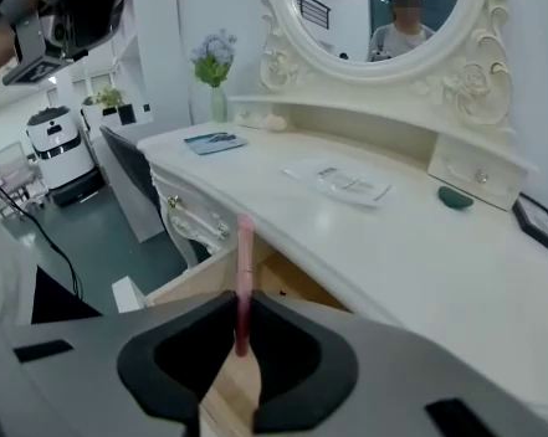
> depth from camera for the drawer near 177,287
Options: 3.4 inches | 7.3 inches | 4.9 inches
7.3 inches
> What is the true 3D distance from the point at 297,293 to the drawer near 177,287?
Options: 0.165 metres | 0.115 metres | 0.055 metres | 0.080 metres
0.165 metres
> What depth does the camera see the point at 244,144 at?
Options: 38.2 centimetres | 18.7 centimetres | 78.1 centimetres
38.2 centimetres
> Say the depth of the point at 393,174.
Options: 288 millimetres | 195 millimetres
288 millimetres
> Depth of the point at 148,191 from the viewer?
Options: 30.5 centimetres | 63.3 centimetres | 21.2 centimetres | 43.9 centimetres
63.3 centimetres
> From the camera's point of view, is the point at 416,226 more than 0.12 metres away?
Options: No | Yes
Yes
